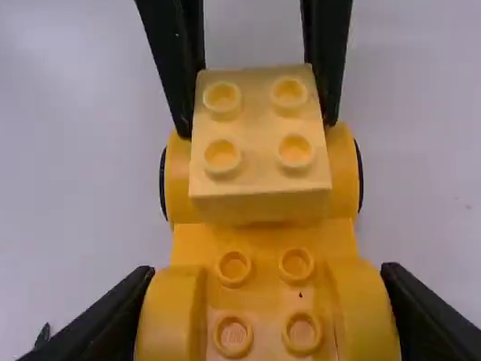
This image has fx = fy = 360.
sideways and up-down fingertip shift to the pale yellow block at <260, 137> (cm) = left 0.3 and up 3.8
axial distance tip to the pale yellow block at <260, 137> (cm) = 1.1
